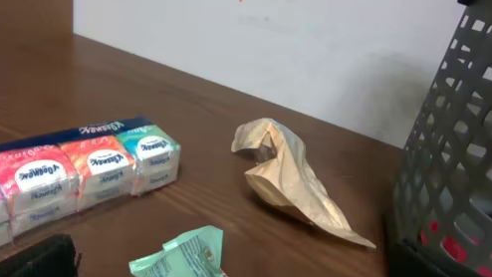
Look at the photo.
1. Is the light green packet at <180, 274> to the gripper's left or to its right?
left
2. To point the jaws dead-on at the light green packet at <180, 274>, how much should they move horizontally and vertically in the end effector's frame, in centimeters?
3.7 cm to the left, then 12.0 cm down
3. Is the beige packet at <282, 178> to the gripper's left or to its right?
right
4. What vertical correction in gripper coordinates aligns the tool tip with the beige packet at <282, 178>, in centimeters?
11.7 cm down
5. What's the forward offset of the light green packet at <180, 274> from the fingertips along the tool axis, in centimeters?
9.7 cm
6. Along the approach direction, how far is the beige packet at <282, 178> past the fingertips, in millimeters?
219 mm
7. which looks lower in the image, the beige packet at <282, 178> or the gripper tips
the gripper tips
